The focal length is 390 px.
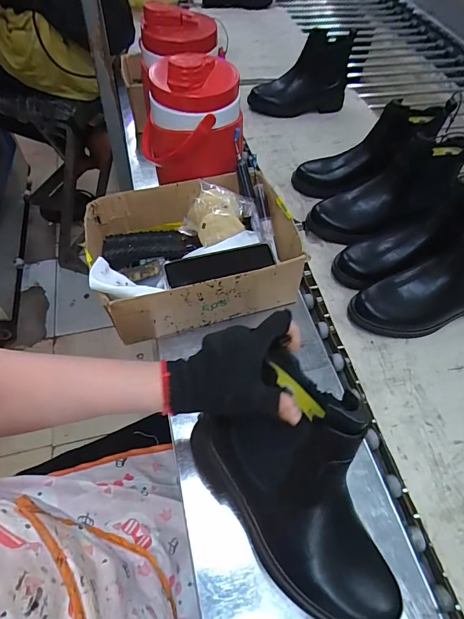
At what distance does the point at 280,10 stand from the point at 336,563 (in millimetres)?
1634

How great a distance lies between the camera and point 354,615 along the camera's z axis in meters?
0.338

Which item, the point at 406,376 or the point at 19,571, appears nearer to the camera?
the point at 19,571

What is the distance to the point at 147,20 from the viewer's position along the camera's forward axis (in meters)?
0.605

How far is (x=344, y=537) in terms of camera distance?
0.339m

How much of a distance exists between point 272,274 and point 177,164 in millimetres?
231

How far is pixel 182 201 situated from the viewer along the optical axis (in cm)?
59.9

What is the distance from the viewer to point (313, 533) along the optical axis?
341mm

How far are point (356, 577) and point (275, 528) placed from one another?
0.079 meters

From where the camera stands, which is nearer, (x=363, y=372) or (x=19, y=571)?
(x=19, y=571)

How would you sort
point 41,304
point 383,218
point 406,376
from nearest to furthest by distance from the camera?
point 406,376 < point 383,218 < point 41,304

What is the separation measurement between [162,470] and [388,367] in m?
0.348

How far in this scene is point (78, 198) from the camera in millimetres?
1548

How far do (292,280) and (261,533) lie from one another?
30.9 cm

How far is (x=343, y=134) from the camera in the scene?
85.8cm

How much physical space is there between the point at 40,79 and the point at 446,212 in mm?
957

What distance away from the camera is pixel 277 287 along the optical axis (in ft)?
1.751

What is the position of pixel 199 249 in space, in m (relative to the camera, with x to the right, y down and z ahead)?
(-0.048, -0.088, 0.567)

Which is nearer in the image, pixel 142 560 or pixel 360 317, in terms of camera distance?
pixel 142 560

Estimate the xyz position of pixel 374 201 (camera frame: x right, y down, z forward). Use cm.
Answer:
(25.1, -19.0, 67.7)

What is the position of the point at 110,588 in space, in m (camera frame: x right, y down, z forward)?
(-0.101, 0.232, 0.321)

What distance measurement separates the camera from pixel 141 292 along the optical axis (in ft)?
1.532

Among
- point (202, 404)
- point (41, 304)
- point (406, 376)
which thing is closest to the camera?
point (202, 404)
